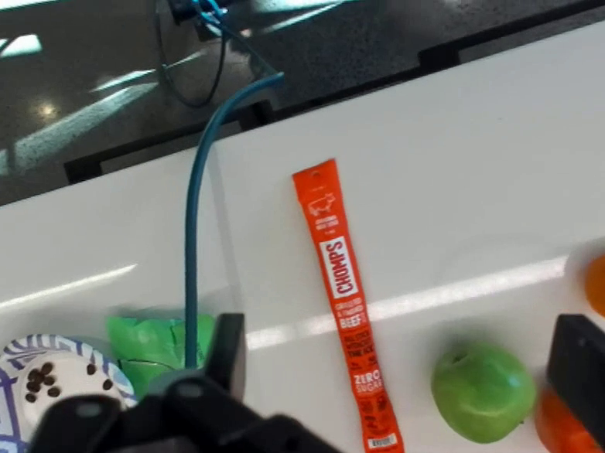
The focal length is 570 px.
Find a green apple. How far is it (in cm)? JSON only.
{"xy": [482, 379], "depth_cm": 39.9}
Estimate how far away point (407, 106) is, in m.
0.408
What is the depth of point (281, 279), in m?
0.451
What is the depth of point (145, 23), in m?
1.232
